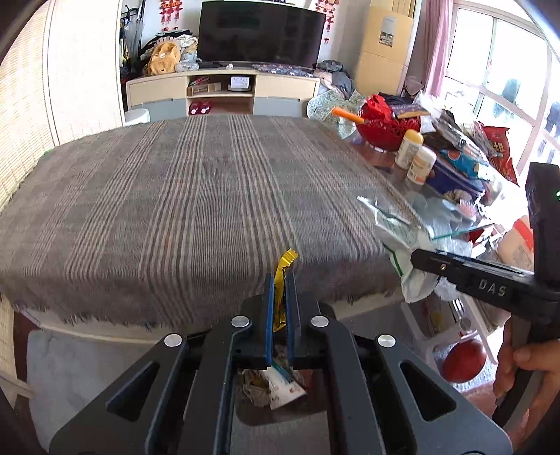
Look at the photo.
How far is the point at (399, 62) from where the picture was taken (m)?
1.246 meters

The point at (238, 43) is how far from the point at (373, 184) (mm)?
1803 millimeters

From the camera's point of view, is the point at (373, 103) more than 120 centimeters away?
no

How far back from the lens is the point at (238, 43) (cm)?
130.8 centimeters

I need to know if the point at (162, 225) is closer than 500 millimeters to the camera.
yes

